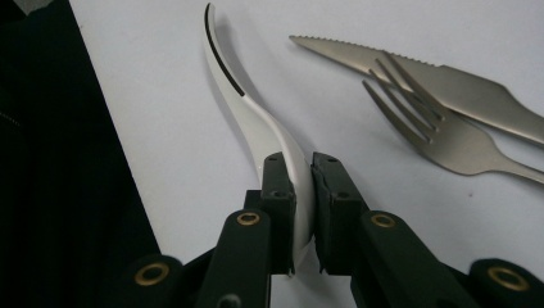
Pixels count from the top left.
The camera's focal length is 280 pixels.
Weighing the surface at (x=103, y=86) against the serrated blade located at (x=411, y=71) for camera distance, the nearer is the serrated blade located at (x=411, y=71).
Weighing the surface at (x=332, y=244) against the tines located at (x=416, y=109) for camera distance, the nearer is the surface at (x=332, y=244).
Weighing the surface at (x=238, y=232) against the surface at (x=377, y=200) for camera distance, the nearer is the surface at (x=238, y=232).
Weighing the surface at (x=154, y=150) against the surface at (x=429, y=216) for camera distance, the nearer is the surface at (x=429, y=216).
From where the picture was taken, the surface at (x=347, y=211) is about 7.2 cm away.
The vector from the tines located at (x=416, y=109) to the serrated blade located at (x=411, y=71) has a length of 2.1 cm.
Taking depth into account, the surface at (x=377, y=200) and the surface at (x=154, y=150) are 10.7 cm apart.
